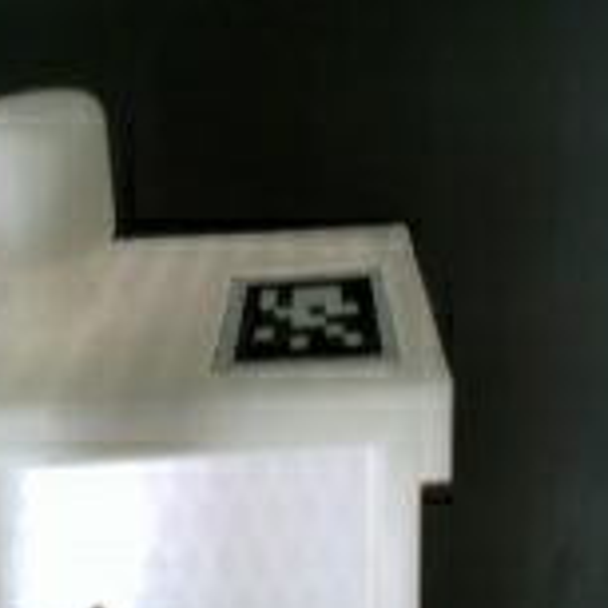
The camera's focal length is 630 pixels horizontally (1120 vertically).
The real-world distance between the spot at pixel (125, 375) and the spot at pixel (89, 506) is approximately 5.1cm.
In camera coordinates, the spot at pixel (89, 506) has a depth of 12.7cm.
The actual distance between the spot at pixel (367, 121) and the spot at pixel (458, 5) is close to 1.9cm.
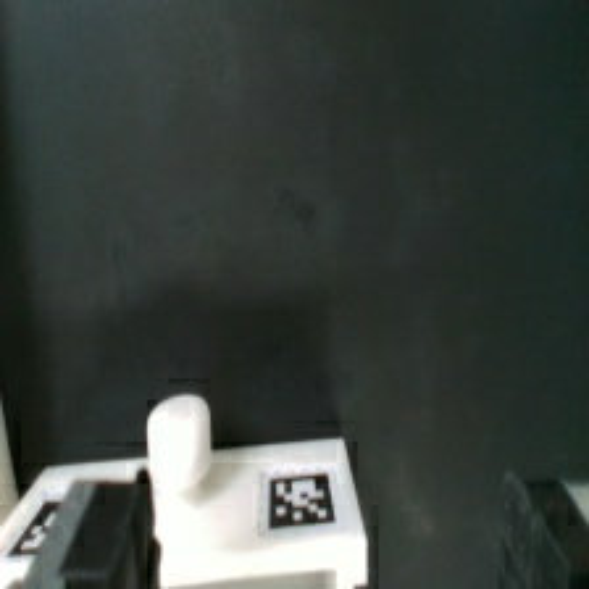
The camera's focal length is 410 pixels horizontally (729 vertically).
The real-world distance between the spot at pixel (395, 174) and the spot at pixel (440, 411) is approximately 5.5cm.
In camera coordinates, the spot at pixel (277, 435) has a depth of 16.0cm.
The actual distance between the spot at pixel (311, 548) and the spot at pixel (161, 166) is close to 8.8cm.
